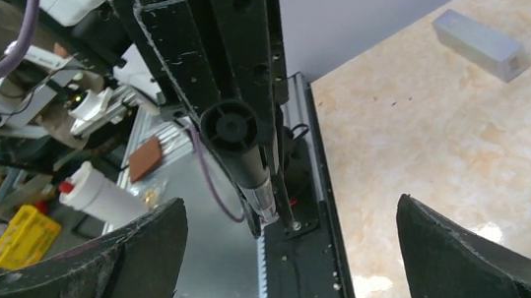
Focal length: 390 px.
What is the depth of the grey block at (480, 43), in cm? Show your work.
Physical span ≈ 5.4 cm
Edges: (470, 60), (490, 28)
Span in the image = sqrt((490 - 470)^2 + (60 - 28)^2) = 38 px
Depth = focal length * physical span / span in the image = 390 * 5.4 / 38 = 55.4 cm
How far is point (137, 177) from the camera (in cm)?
96.9
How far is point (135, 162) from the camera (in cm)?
102.1
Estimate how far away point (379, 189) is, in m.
0.57
